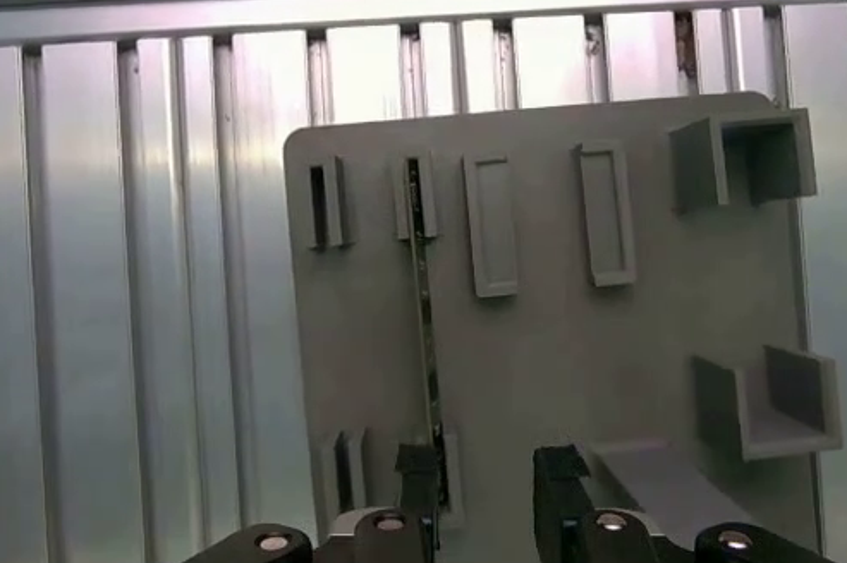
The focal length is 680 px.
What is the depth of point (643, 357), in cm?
28.1
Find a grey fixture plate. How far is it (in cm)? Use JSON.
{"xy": [550, 359], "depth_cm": 28.0}
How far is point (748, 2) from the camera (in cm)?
29.7
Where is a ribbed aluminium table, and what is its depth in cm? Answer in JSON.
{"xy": [103, 308], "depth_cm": 28.1}
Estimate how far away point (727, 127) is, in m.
0.252
